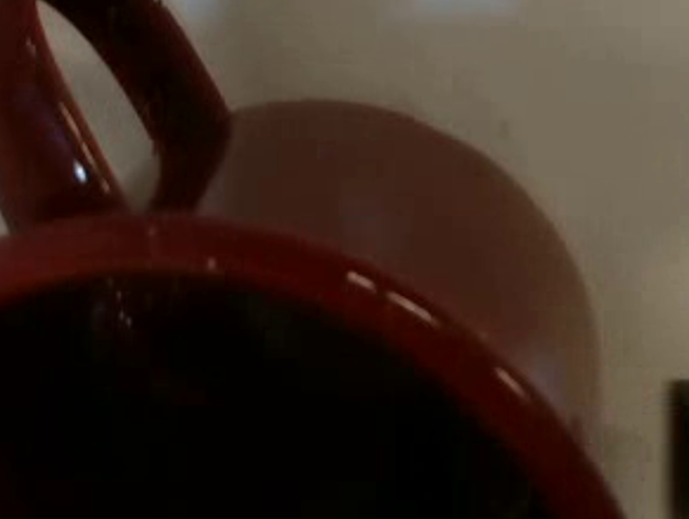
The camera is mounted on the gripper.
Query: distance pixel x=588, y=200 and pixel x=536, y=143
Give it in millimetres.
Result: 12mm
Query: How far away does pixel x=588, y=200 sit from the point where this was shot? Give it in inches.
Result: 8.8in
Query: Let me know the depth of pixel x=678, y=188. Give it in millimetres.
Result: 222mm
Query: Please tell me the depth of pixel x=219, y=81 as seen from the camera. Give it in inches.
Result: 8.9in
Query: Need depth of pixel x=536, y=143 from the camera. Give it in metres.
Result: 0.223m
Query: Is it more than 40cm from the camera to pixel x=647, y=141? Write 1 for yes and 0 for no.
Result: 0
